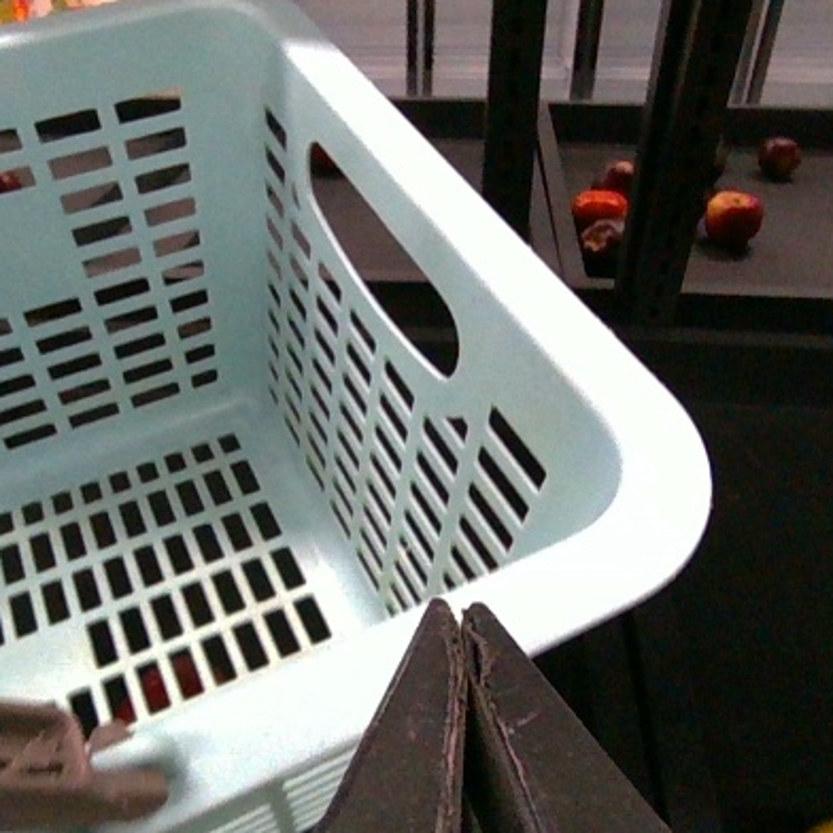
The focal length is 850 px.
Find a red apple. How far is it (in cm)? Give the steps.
Location: (734, 217)
Edge pixels: (722, 245), (743, 191)
Span in pixels = √((743 - 722)² + (245 - 191)²) = 58 px
Real span ≈ 7.9 cm
Depth = focal length × real span / span in pixels = 850 × 7.9 / 58 = 115.8 cm
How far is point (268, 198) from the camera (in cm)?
34.5
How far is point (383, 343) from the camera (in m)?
0.272
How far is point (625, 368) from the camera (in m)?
0.187
